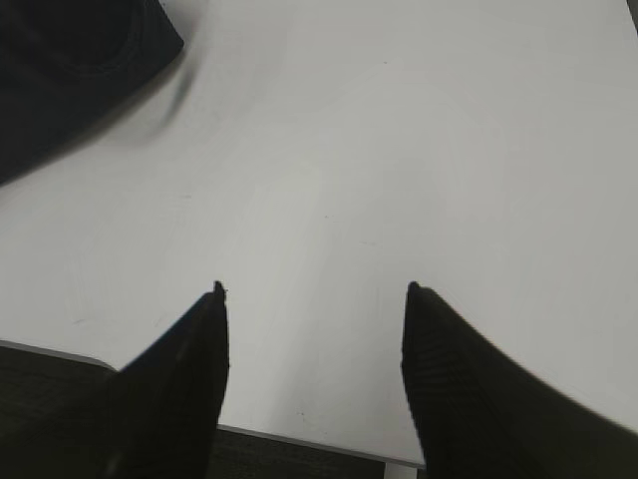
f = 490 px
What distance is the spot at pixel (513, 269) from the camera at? Around 38.4cm
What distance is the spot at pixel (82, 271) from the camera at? Around 36.2cm
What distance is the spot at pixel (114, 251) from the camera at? Around 37.3cm
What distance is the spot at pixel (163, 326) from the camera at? Around 34.3cm
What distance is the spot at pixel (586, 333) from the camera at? Around 35.9cm
